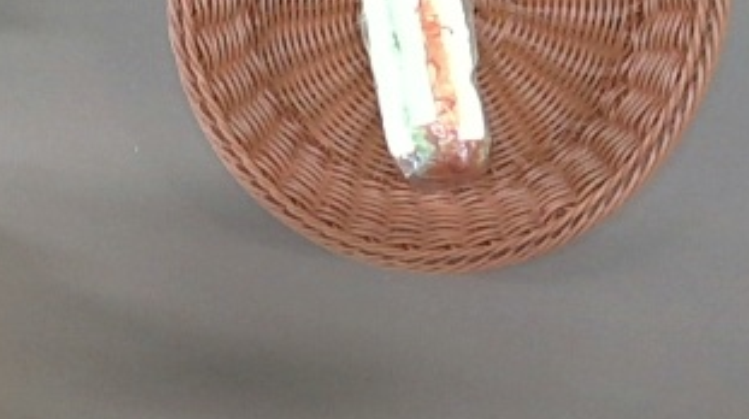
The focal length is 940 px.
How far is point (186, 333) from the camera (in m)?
0.632
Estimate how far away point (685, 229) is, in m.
0.564
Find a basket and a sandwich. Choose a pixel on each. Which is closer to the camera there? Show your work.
Basket: at (263, 104), depth ~ 55.1 cm
Sandwich: at (422, 39), depth ~ 45.1 cm
Comparison: 45.1 < 55.1
Answer: sandwich
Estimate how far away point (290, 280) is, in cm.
60.9
